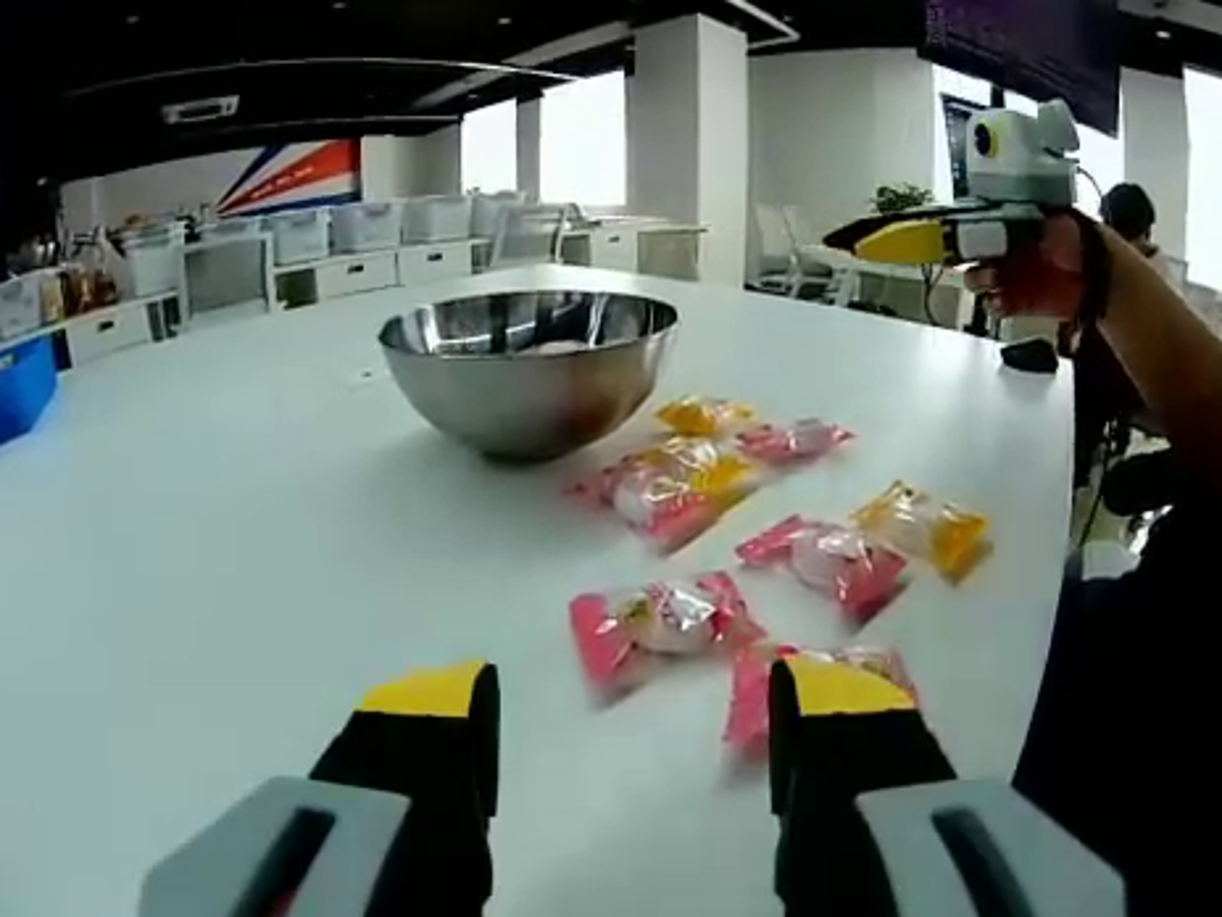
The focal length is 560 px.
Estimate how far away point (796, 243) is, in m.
2.730
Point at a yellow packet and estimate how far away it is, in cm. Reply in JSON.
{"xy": [907, 520], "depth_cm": 26.1}
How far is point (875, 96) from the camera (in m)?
3.992
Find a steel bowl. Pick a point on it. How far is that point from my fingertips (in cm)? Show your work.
Where the fingertips would meet: at (623, 614), depth ≈ 12.4 cm
Steel bowl: at (520, 375), depth ≈ 27.7 cm
Ahead = object depth − fingertip depth = 27.7 − 12.4 = 15.3 cm
Right of the fingertips ≈ -5.5 cm
Down from the fingertips ≈ -6.3 cm
Total distance = √(ahead² + right² + down²) = √(15.3² + (-5.5)² + (-6.3)²) = 17.4 cm
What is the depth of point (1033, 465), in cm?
34.1
